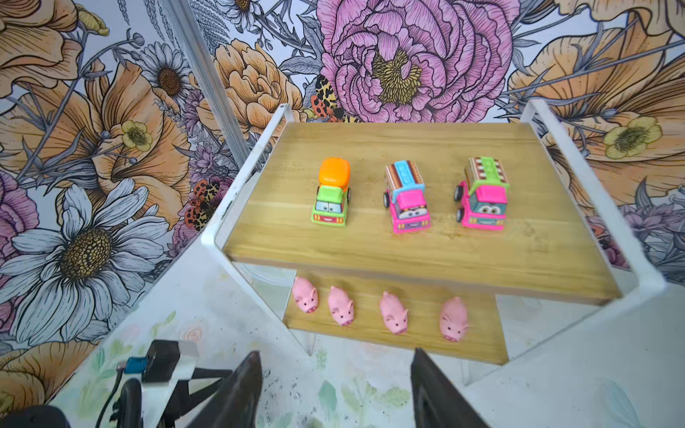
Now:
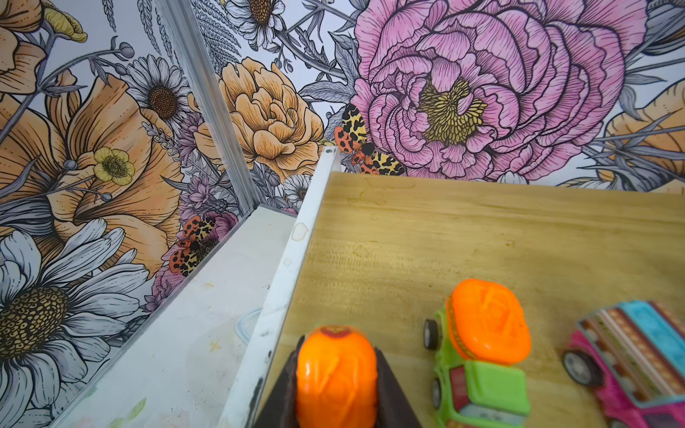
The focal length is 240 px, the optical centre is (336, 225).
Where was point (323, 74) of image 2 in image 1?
[297, 50]
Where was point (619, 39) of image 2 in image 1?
[504, 12]
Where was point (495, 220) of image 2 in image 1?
[382, 143]
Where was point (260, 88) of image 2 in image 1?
[248, 65]
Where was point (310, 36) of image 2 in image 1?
[283, 19]
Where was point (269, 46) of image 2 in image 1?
[252, 28]
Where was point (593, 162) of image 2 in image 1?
[504, 111]
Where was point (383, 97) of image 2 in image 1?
[345, 67]
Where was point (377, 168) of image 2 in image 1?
hidden
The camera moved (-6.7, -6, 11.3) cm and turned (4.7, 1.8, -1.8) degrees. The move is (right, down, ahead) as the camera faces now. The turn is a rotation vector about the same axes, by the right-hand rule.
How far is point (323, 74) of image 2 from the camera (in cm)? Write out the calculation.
Same point in image 1: (297, 50)
Lens distortion: small, but non-square pixels can throw off triangulation
Estimated depth ≈ 41.4 cm
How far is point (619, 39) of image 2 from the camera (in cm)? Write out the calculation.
Same point in image 1: (504, 12)
Lens distortion: small, but non-square pixels can throw off triangulation
Estimated depth ≈ 25.5 cm
